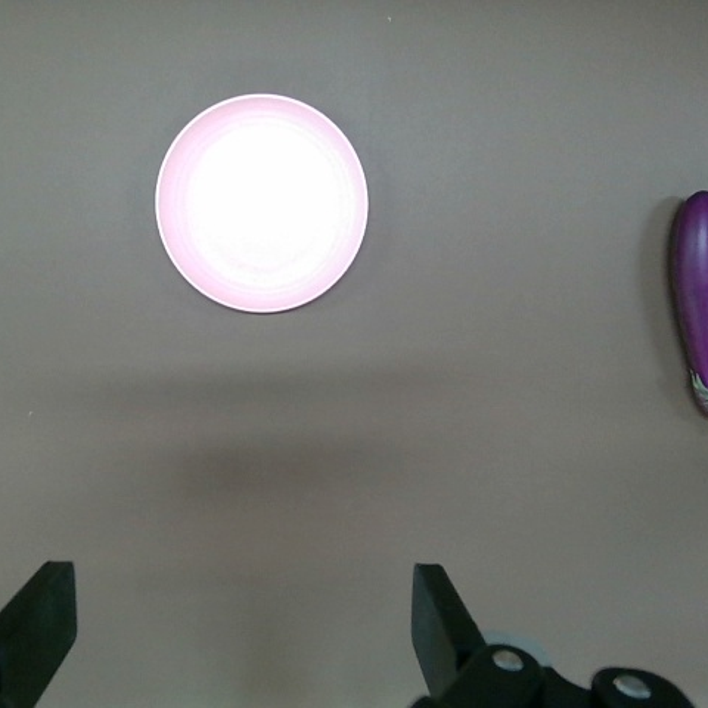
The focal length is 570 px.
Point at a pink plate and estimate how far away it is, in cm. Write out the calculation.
Location: (263, 199)
Edge pixels: (262, 95), (262, 311)
Apparent size = 311 - 95 = 216 px
Real size: about 19.8 cm
Distance = focal length * real size / apparent size = 570 * 19.8 / 216 = 52.2 cm
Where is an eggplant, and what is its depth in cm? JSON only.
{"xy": [698, 232], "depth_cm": 52.9}
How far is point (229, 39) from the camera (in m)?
0.53
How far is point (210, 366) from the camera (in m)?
0.58
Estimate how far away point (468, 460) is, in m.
0.60
